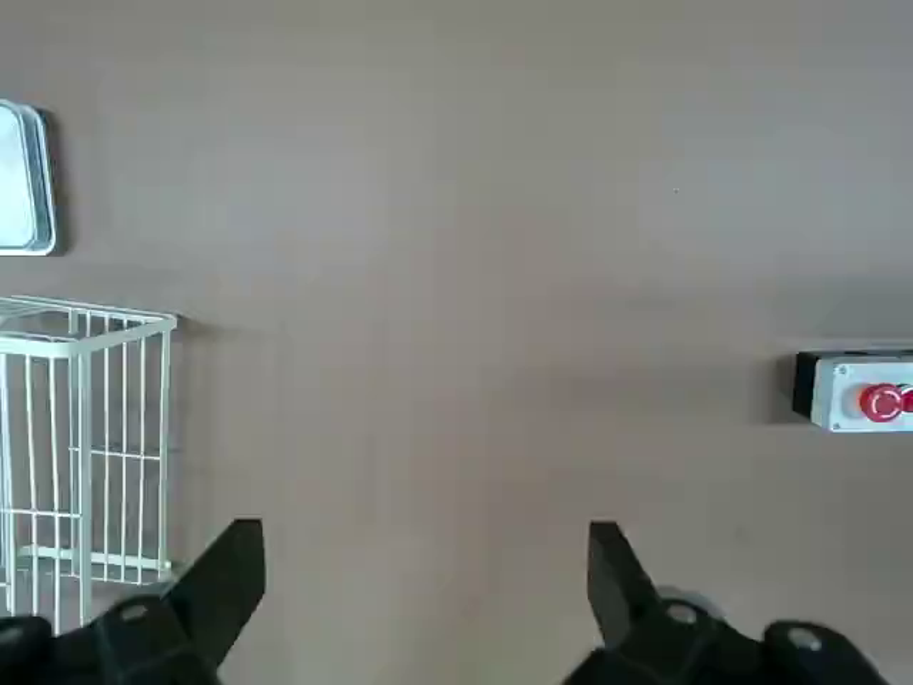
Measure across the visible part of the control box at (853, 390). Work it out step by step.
Actual span ~ 8.2 cm
Edges: (853, 351), (853, 431)
Apparent span = 431 - 351 = 80 px
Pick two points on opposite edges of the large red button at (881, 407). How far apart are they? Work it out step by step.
Actual span ~ 3.7 cm
Edges: (881, 384), (881, 421)
Apparent span = 421 - 384 = 37 px
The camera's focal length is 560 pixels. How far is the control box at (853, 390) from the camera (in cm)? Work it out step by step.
Distance from the camera = focal length * actual span / apparent span = 560 * 8.2 / 80 = 57.4 cm
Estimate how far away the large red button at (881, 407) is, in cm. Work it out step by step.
Distance from the camera = focal length * actual span / apparent span = 560 * 3.7 / 37 = 56.0 cm
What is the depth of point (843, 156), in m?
0.569
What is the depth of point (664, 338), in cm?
60.5
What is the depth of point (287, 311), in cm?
59.9
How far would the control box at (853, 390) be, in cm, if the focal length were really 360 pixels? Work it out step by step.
Distance from the camera = focal length * actual span / apparent span = 360 * 8.2 / 80 = 36.9 cm
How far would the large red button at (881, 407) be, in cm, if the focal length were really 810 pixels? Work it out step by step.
Distance from the camera = focal length * actual span / apparent span = 810 * 3.7 / 37 = 81.0 cm
